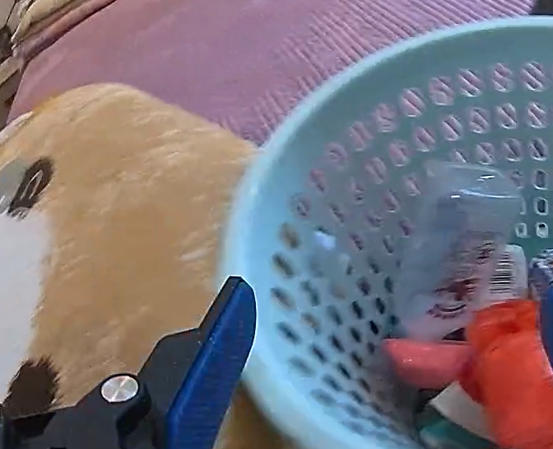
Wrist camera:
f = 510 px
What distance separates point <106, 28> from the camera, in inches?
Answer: 49 inches.
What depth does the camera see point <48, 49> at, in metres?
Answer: 1.45 metres.
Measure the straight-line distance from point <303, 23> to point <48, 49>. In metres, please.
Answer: 1.08 metres.
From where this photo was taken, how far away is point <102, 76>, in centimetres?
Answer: 103 centimetres.
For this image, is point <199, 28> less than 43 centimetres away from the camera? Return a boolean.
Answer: False
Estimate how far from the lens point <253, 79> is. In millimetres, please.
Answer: 708 millimetres.
